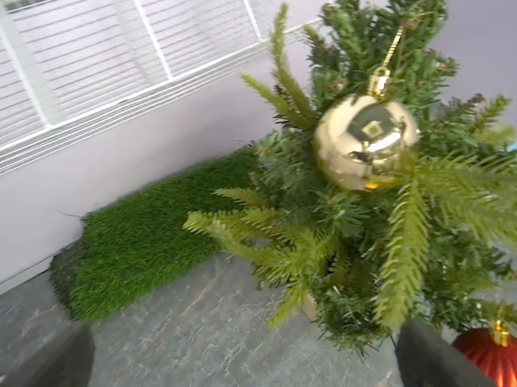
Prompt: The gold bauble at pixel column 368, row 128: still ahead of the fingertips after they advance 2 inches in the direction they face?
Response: Yes

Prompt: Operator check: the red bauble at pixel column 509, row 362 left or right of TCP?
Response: Right!

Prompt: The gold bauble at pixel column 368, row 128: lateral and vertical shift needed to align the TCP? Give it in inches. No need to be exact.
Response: Approximately 3 inches to the right and 1 inch up.

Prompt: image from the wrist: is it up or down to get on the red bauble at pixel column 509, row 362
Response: Go down.

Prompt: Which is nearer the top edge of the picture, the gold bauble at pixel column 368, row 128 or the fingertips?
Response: The gold bauble at pixel column 368, row 128 is closer to the top edge than the fingertips.

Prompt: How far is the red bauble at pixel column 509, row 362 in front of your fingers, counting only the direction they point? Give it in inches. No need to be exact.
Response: About 2 inches.

